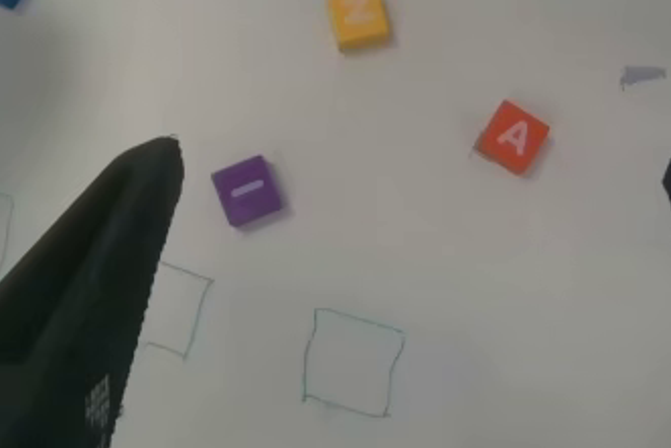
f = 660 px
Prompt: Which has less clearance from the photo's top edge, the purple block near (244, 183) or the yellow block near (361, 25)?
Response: the yellow block

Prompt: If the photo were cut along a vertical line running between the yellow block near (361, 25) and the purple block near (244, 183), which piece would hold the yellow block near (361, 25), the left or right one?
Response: right

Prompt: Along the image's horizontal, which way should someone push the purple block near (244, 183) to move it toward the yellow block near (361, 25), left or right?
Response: right

